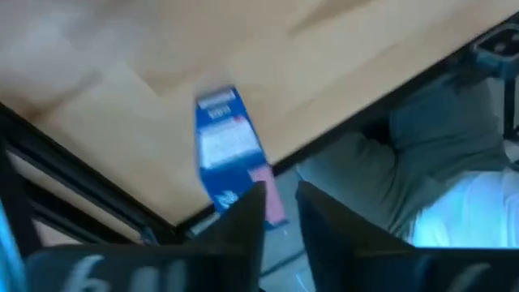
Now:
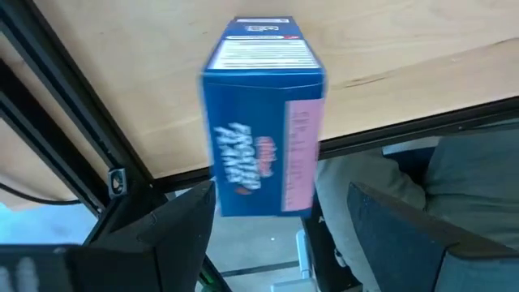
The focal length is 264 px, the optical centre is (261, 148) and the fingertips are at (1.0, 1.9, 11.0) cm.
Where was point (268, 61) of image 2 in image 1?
[232, 153]
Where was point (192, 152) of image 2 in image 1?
[195, 195]
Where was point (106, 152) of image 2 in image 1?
[130, 219]
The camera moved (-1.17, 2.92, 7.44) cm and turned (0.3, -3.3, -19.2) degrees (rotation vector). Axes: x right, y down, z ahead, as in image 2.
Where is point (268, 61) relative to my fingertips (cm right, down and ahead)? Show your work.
Same point in image 1: (232, 153)
Lens distortion: small
With the camera's turn undone = (232, 153) rotated by (-0.3, 3.3, 19.2) degrees = (247, 147)
Shift in y = 147 - 61 = 86 px
Pixels from centre = 147 - 148 = -1 px
Depth = (focal length * move down - pixels from centre * move ahead) / shift = (264 * 2.92 - (-1) * 7.44) / 86 = (770.88 - (-7.44)) / 86 = 778.32 / 86 = 9.1 cm
Right of the camera = (x - centre x) * depth / focal length = (268 - 261) * 9.1 / 264 = 0.2 cm
Down from the camera = (y - centre y) * depth / focal length = (61 - 148) * 9.1 / 264 = -3.0 cm
Offset = (right, down, depth) - fingertips = (0.2, -3.0, 9.1) - (1.0, 1.9, 11.0) = (-0.8, -4.9, -1.9) cm
Between the fingers? no
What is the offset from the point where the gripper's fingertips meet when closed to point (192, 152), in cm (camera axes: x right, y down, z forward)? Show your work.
Same point in image 1: (195, 195)
Lens distortion: small
With the camera's turn undone = (195, 195) rotated by (-0.3, 3.3, 19.2) degrees = (199, 174)
Shift in y = 174 - 152 = 22 px
Pixels from centre = 174 - 148 = 26 px
Depth = (focal length * move down - pixels from centre * move ahead) / shift = (264 * 2.92 - 26 * 7.44) / 22 = (770.88 - 193.44) / 22 = 577.44 / 22 = 26.2 cm
Right of the camera = (x - centre x) * depth / focal length = (192 - 261) * 26.2 / 264 = -6.8 cm
Down from the camera = (y - centre y) * depth / focal length = (152 - 148) * 26.2 / 264 = 0.4 cm
Offset = (right, down, depth) - fingertips = (-6.8, 0.4, 26.2) - (1.0, 1.9, 11.0) = (-7.8, -1.5, 15.2) cm
Between the fingers? no
